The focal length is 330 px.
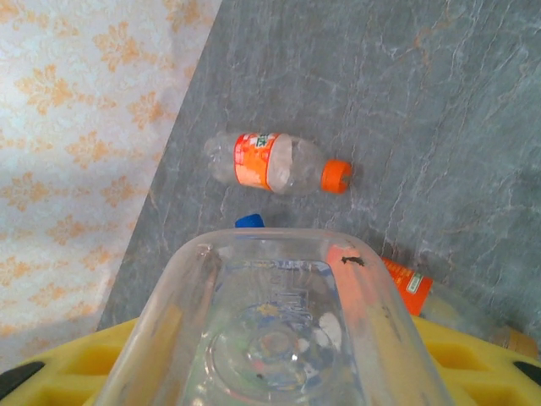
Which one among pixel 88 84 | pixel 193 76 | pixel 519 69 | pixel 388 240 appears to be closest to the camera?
pixel 519 69

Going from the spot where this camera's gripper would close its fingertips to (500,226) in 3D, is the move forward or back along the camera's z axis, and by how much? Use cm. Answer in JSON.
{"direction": "forward", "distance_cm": 15.5}

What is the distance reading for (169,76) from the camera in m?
0.456

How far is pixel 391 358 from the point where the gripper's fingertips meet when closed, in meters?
0.038

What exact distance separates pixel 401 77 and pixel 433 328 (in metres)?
0.263

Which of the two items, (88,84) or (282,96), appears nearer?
(282,96)

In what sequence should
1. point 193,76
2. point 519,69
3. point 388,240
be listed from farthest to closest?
point 193,76 > point 388,240 > point 519,69

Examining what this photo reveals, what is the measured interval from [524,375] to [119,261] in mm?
633

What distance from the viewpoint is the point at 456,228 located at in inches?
10.51

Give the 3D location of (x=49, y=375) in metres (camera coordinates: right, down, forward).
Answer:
(-0.042, 0.033, 0.061)

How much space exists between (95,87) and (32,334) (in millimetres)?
472

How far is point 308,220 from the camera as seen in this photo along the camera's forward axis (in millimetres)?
352

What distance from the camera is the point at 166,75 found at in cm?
45.3

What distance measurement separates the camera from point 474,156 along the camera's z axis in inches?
10.13

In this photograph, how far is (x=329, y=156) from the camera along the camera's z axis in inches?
13.20

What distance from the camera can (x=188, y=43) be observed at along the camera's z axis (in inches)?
17.51

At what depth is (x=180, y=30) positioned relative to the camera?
427 mm

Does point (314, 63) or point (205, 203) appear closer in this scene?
point (314, 63)

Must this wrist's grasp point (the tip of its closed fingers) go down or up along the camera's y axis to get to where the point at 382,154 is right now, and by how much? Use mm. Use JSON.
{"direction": "up", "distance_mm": 77}

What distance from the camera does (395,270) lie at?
0.261 meters

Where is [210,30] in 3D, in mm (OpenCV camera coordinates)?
(-83, -224, 434)

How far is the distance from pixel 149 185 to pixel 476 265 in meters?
0.473

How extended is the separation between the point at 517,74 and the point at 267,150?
0.206 m

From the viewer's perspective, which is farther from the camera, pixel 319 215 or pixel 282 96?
pixel 282 96

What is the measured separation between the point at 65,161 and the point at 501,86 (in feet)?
1.593

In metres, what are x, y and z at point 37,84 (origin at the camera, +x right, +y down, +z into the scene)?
(-0.261, -0.128, 0.361)

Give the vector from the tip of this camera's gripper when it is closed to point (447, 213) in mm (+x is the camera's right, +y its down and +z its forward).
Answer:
(143, -24, 177)
